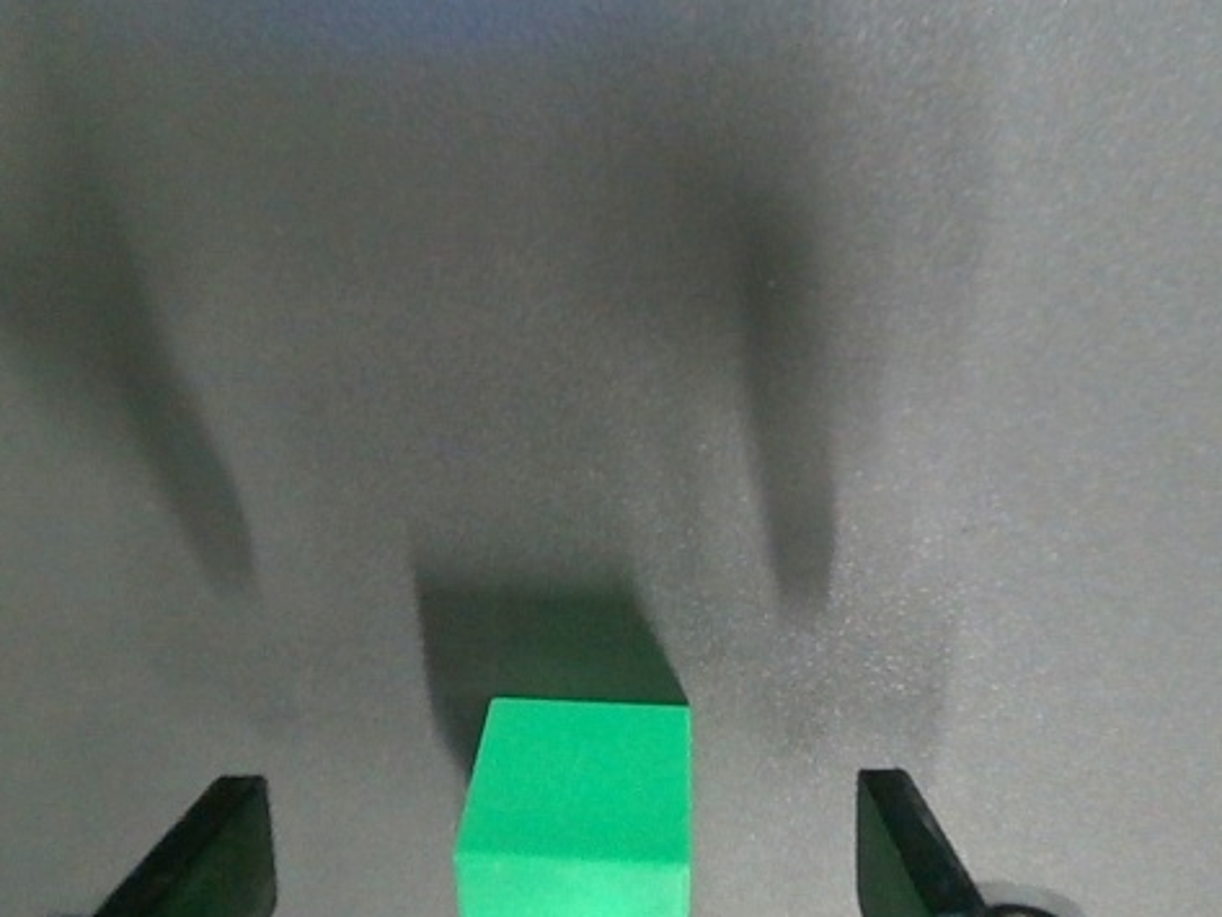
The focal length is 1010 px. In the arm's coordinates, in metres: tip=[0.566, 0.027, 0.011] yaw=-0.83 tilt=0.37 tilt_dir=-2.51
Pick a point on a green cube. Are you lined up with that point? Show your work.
Green cube: at (579, 889)
Going straight down, the gripper lands at: (567, 839)
Error right in the image ≈ 0.003 m
Error up in the image ≈ 0.007 m (measured in the arm's xy plane; from this camera angle, the point appears below the landing spot)
Image right, in the arm's axes = (cos(yaw), sin(yaw)) = (cos(-0.83), sin(-0.83)) = (0.675, -0.738)
Image up, in the arm's axes = (-sin(yaw), cos(yaw)) = (0.738, 0.675)
Move = error right * image right + error up * image up = 0.003 * (0.675, -0.738) + 0.007 * (0.738, 0.675) = (0.007, 0.003) m
Goal = tip + move = (0.566, 0.027) + (0.007, 0.003) = (0.573, 0.030) m
Distance to move = sqrt(0.007^2 + 0.003^2) = 0.008 m
Lined up (within 0.02 m)? 0.008 < 0.02, so yes
